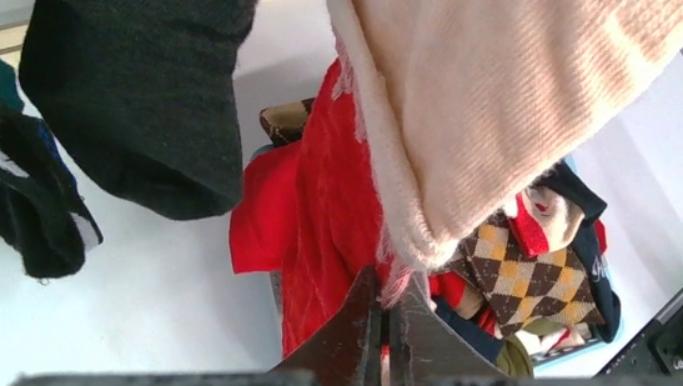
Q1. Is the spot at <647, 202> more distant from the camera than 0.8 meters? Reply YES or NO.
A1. NO

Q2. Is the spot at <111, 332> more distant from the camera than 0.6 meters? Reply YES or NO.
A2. NO

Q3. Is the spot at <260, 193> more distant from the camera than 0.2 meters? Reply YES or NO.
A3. YES

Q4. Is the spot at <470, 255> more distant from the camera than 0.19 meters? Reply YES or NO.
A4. YES

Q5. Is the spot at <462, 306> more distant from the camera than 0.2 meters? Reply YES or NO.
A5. YES

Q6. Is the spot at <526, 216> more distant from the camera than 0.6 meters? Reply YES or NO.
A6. NO

